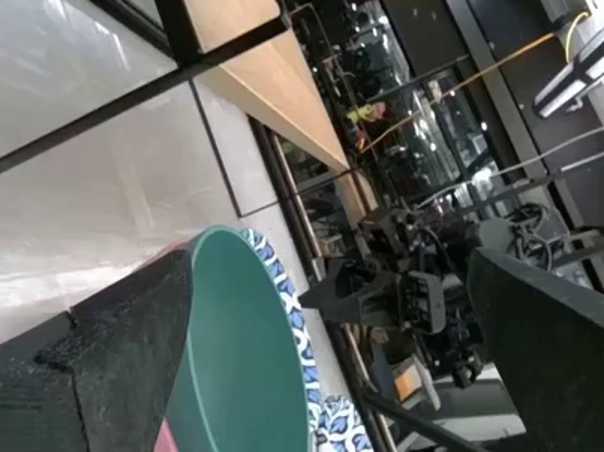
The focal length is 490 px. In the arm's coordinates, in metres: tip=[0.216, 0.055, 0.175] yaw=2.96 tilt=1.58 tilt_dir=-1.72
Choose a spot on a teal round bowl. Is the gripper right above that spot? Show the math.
Teal round bowl: at (239, 398)
Where the gripper would land: left of the image
Offset right in the image ≈ 0.123 m
Offset up in the image ≈ 0.131 m
Image right, in the arm's axes = (cos(yaw), sin(yaw)) = (cos(2.96), sin(2.96)) = (-0.984, 0.181)
Image up, in the arm's axes = (-sin(yaw), cos(yaw)) = (-0.181, -0.984)
Move = offset right * image right + offset up * image up = 0.123 * (-0.984, 0.181) + 0.131 * (-0.181, -0.984) = (-0.145, -0.107) m
Target = tip + move = (0.216, 0.055) + (-0.145, -0.107) = (0.071, -0.052) m
Distance to move = sqrt((-0.145)^2 + (-0.107)^2) = 0.180 m
Lined up (within 0.02 m)? 0.180 >= 0.02, so no
